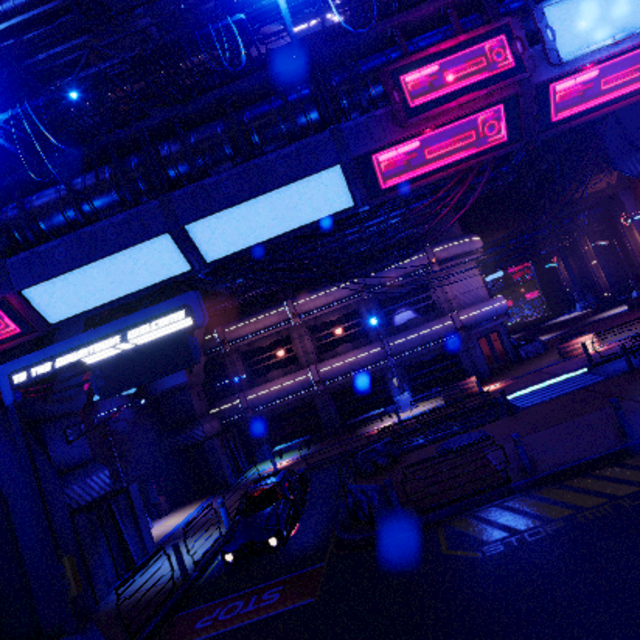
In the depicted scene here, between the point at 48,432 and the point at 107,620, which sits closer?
the point at 107,620

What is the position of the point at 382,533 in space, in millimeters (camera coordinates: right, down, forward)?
(1653, 5455, 13098)

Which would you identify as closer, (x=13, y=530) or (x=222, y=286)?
(x=13, y=530)

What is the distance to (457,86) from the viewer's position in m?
12.3

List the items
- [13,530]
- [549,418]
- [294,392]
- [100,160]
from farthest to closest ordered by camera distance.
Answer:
[294,392] → [549,418] → [13,530] → [100,160]

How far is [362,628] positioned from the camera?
371 inches

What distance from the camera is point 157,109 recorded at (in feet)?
44.4

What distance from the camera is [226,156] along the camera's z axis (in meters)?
13.7

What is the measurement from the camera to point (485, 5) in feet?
41.0

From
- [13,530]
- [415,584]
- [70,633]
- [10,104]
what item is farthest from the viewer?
[10,104]

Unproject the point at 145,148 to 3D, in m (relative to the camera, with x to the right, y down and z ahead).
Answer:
(-4.77, -4.75, 13.62)

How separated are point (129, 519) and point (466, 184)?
17162 mm

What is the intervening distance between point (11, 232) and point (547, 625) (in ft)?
51.2

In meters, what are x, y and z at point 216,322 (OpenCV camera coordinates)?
(-7.01, 0.06, 34.55)

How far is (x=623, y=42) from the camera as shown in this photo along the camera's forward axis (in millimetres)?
12017

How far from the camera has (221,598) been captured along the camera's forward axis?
44.3 ft

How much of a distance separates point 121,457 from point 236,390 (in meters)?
8.79

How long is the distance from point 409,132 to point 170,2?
1498cm

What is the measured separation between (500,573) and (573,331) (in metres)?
34.4

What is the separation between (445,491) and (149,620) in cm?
825

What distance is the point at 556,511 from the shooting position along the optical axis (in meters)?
10.8

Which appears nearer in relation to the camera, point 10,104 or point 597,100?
point 597,100

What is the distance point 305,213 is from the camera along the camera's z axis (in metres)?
13.9
